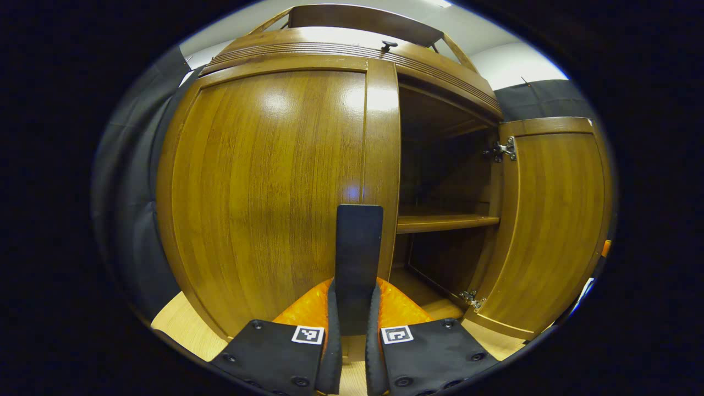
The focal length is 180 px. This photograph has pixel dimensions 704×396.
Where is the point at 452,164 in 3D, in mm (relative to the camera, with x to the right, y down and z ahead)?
(267, -108, 401)

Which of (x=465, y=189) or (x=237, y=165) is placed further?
(x=465, y=189)

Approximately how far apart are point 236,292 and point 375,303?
167 millimetres

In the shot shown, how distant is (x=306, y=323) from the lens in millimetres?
71

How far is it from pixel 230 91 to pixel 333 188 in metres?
0.18

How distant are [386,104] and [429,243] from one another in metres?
0.47

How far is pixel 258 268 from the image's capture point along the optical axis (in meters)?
0.15

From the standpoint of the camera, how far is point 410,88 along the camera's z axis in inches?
7.64

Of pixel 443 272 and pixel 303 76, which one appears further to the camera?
pixel 443 272

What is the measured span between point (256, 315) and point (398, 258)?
535 millimetres

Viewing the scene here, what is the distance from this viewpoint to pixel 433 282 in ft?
1.42

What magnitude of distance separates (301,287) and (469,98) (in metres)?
0.40

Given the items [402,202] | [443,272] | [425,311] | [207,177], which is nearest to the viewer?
[207,177]

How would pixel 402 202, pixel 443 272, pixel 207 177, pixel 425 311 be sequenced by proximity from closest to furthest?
1. pixel 207 177
2. pixel 425 311
3. pixel 443 272
4. pixel 402 202

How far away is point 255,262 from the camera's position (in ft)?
0.50

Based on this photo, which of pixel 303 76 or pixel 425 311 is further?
pixel 425 311

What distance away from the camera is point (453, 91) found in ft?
0.64

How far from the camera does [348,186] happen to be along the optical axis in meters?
0.16

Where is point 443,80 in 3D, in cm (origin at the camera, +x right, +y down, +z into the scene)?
(14.7, -21.7, 18.7)

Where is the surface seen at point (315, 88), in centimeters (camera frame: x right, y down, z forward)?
(-3.7, -13.1, 14.4)

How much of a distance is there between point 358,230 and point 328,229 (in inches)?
2.25

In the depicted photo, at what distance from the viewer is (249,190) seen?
0.14 m

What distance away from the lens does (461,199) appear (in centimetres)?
37.2
